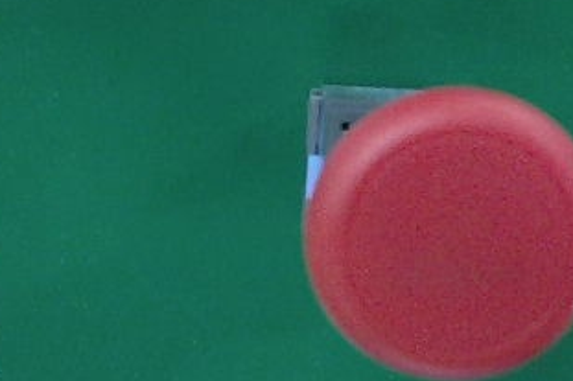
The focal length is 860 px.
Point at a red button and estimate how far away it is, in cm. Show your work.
Pixel: (457, 218)
Edges: (455, 89), (455, 380)
Size in the image = 380 - 89 = 291 px
Physical size ≈ 5.0 cm
Distance = focal length * physical size / size in the image = 860 * 5.0 / 291 = 14.8 cm
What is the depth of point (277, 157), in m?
0.181
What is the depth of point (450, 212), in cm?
14.2
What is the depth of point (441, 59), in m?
0.178
